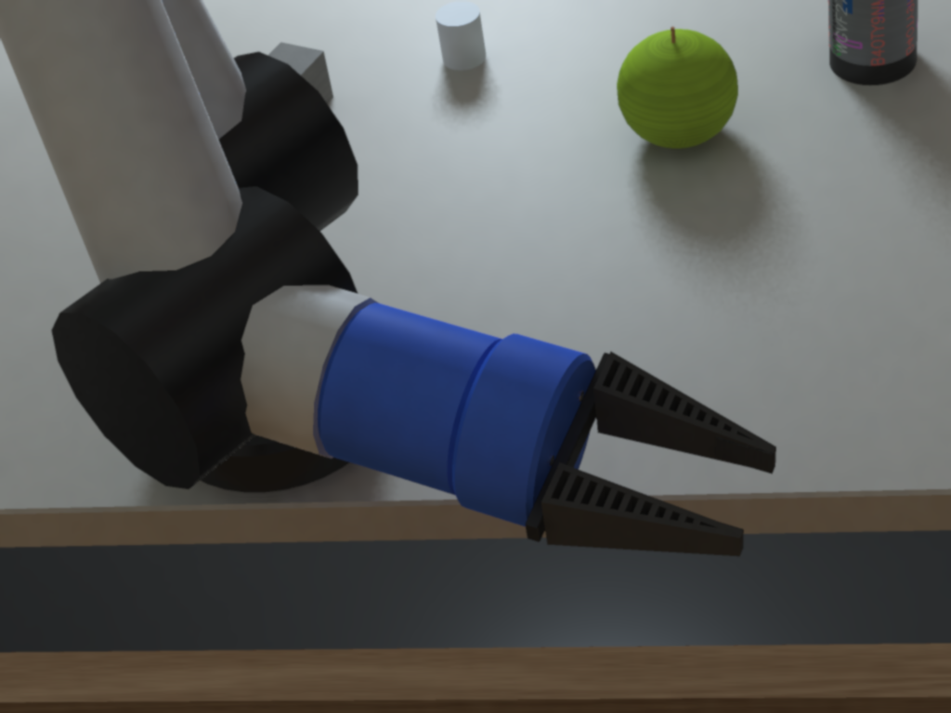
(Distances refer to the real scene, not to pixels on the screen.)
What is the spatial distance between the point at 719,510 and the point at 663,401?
0.593ft

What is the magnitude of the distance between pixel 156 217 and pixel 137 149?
0.100 feet

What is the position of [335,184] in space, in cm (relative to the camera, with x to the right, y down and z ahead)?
(-6.9, -8.5, 100.9)

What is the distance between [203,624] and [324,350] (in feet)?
3.660

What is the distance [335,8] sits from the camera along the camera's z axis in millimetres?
1420

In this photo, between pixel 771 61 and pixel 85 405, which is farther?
pixel 771 61

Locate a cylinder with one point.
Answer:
(461, 35)

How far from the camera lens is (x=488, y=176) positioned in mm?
1256

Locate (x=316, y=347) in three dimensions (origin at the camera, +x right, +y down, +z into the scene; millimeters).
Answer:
(-68, -4, 871)

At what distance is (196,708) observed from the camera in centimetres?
63.7

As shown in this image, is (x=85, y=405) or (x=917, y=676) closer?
(x=917, y=676)

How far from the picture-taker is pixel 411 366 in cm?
86.1

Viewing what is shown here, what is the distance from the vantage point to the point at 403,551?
1974mm

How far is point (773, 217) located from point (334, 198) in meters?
0.300

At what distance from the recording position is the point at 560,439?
86.2 centimetres

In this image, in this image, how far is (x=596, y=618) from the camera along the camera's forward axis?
1881 millimetres

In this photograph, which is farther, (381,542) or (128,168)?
(381,542)

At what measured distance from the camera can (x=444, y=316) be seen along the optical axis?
3.822 feet
